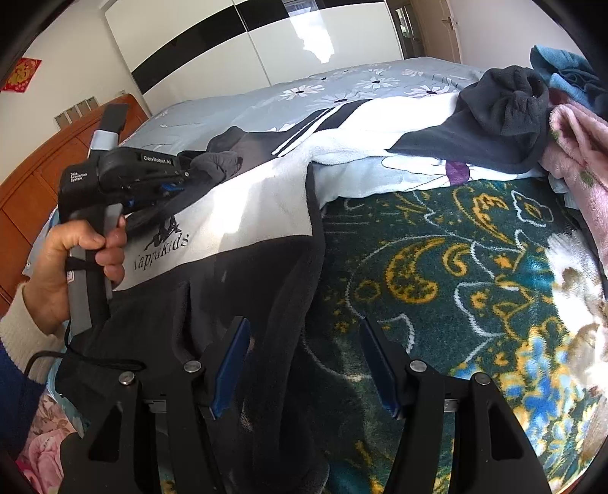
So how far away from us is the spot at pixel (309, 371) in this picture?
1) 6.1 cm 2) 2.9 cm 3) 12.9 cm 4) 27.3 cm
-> 3)
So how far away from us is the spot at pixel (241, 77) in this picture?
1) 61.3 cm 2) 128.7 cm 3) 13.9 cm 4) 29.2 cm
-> 2)
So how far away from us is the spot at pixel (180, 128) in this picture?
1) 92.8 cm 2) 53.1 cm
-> 1)
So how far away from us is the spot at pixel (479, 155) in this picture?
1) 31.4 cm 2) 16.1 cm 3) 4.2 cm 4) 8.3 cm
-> 2)
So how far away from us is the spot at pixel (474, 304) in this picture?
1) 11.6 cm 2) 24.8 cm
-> 1)
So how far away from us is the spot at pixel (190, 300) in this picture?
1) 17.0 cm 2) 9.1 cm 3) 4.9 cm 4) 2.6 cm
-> 1)
